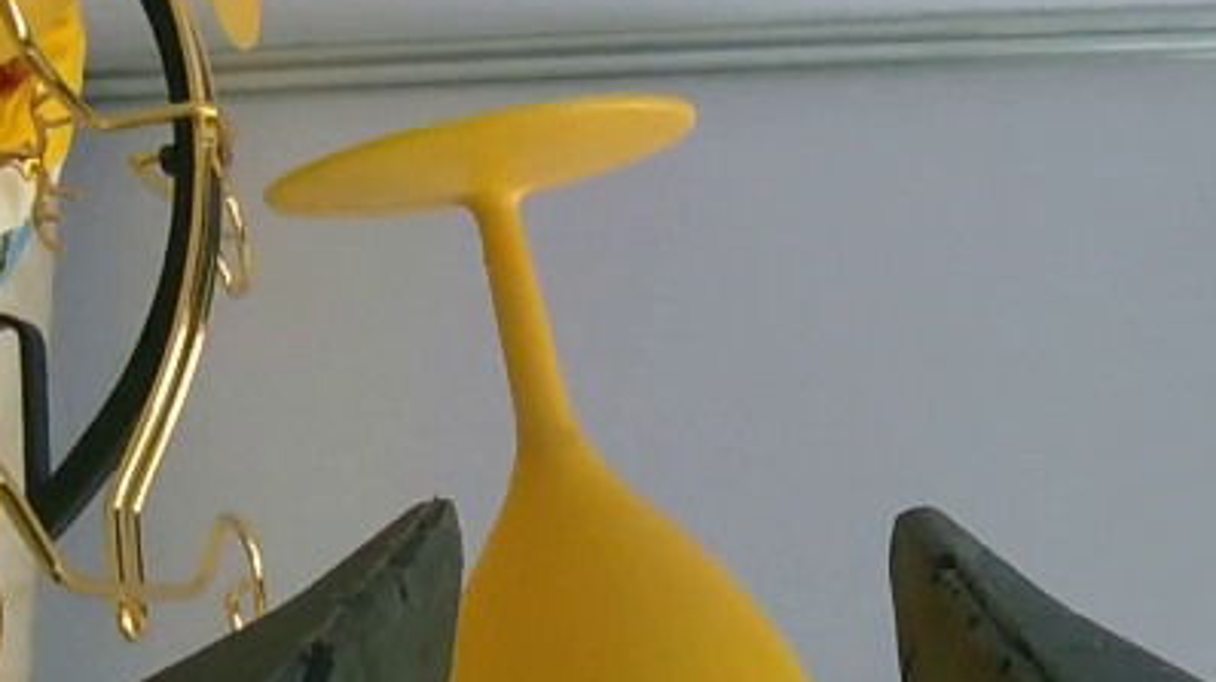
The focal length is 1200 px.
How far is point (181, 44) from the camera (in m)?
0.33
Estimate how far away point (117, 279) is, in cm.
89.5
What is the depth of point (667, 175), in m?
0.93
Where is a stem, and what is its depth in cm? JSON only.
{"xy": [542, 402], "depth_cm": 20.7}
